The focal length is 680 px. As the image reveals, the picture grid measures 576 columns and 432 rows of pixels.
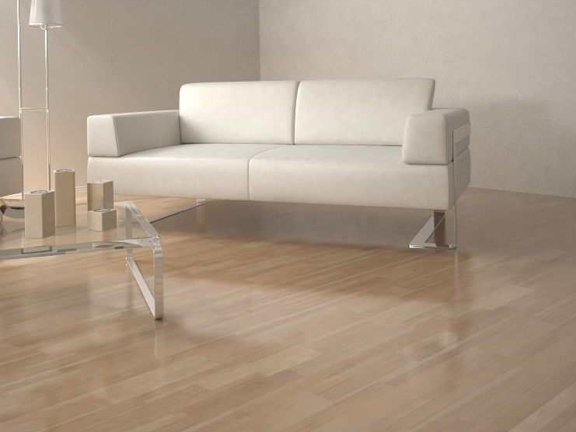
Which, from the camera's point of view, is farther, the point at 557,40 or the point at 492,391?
the point at 557,40

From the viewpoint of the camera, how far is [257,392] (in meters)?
1.66

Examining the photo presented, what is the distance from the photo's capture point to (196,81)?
18.2 feet

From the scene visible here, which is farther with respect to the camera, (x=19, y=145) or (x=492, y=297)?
(x=19, y=145)

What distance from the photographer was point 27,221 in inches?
83.3

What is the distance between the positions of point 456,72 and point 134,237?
3190mm

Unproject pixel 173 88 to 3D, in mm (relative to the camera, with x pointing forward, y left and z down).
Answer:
(5410, 925, -1019)

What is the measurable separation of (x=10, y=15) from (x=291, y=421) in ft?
12.7

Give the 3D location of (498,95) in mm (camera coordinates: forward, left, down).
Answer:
(4456, -1392, -788)

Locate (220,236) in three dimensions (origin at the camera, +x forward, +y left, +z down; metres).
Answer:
(3.29, 0.32, 0.09)

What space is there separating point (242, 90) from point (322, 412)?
248 centimetres

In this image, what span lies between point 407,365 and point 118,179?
6.51 ft

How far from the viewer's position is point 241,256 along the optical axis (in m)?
2.90

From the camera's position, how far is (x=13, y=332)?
2056 millimetres

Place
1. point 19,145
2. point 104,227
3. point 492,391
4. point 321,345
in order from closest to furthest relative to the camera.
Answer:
point 492,391
point 321,345
point 104,227
point 19,145

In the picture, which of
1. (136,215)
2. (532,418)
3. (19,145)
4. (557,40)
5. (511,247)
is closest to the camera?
(532,418)

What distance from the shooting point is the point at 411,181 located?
9.32 ft

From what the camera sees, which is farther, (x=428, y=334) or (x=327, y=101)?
(x=327, y=101)

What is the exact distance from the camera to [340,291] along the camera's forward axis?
94.8 inches

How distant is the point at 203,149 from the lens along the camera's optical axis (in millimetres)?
3368

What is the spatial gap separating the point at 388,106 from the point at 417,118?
679 millimetres

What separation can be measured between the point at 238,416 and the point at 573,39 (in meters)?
3.44

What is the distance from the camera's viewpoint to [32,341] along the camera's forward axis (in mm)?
1988
